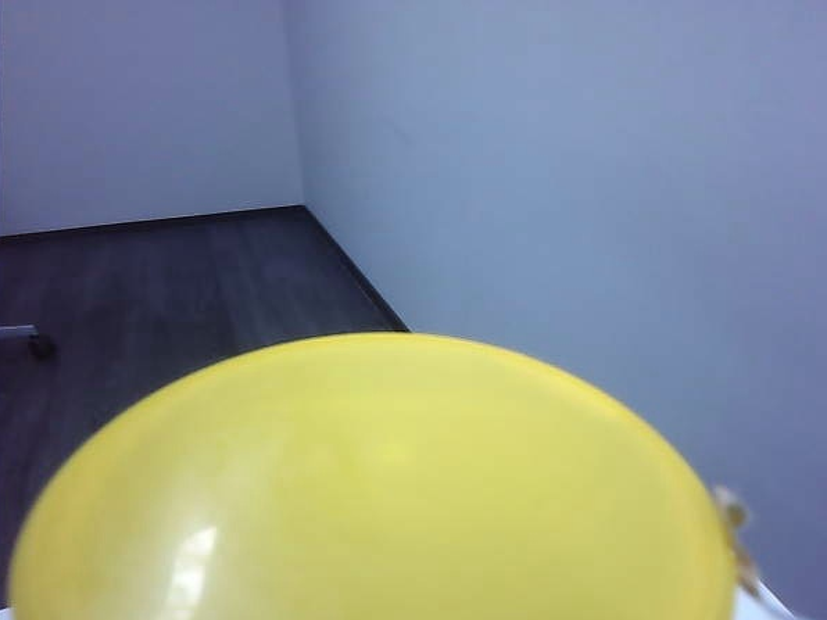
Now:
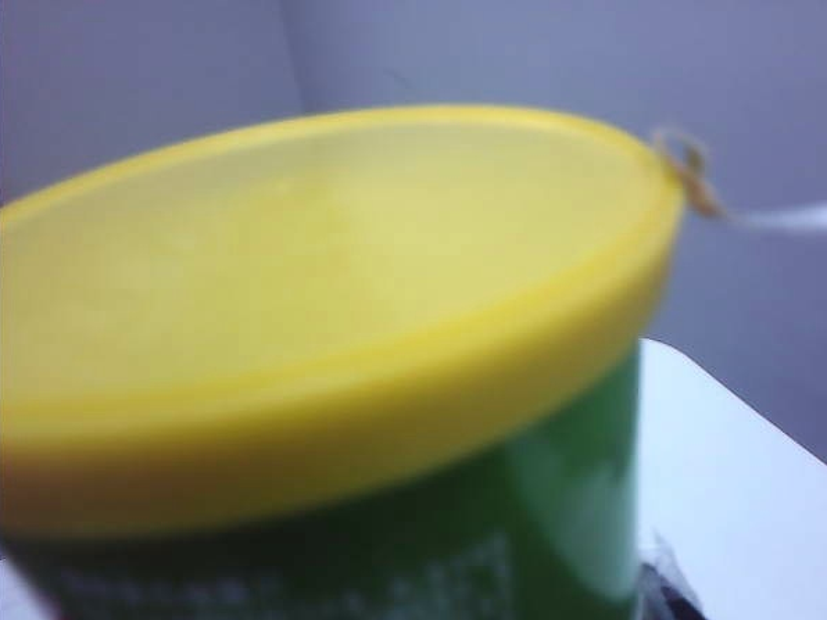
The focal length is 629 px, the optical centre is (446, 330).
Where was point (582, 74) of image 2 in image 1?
[573, 162]
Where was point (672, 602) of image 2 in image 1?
on the gripper
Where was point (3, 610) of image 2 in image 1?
out of view
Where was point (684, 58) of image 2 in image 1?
[672, 164]
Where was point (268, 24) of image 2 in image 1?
[272, 62]
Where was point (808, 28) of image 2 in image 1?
[791, 156]
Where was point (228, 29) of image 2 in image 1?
[232, 62]
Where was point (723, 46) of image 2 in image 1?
[710, 159]
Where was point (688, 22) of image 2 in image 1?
[679, 132]
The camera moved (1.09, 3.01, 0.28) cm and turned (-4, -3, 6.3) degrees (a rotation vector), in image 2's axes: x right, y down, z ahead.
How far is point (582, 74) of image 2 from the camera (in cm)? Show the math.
In image 1: (573, 162)
Lens distortion: small
Corrected for the turn = (573, 162) rotated by (4, 3, -6.3) degrees = (588, 96)
Parallax in y = 96 - 74 = 22 px
Pixels from centre = 96 - 330 = -234 px
Depth = (focal length * move down - pixels from centre * move ahead) / parallax = (629 * 3.01 - (-234) * 0.28) / 22 = (1893.29 - (-65.52)) / 22 = 1958.81 / 22 = 89.0 cm
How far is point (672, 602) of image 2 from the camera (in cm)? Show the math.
In image 1: it moves with the camera, so can't triangulate
Estimated depth ~ 8.6 cm
